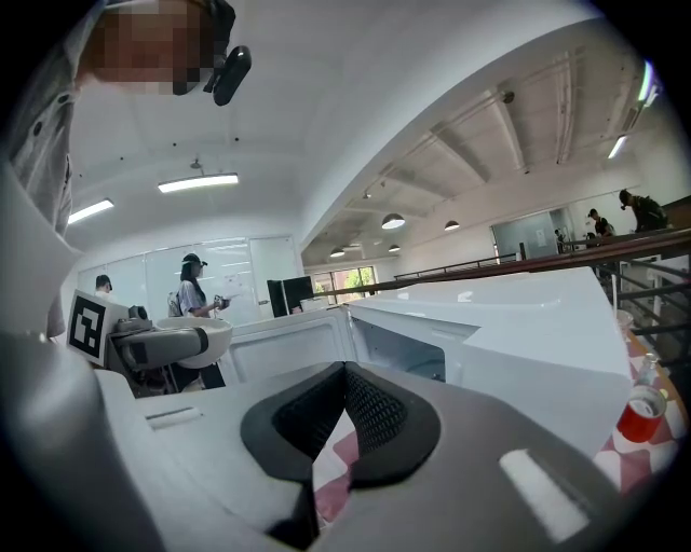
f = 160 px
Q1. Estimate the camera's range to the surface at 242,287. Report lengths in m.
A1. I'd estimate 2.89 metres.

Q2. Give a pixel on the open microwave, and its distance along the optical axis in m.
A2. 486,335, 0.09 metres

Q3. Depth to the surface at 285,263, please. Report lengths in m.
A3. The surface at 285,263 sits about 3.33 metres away.

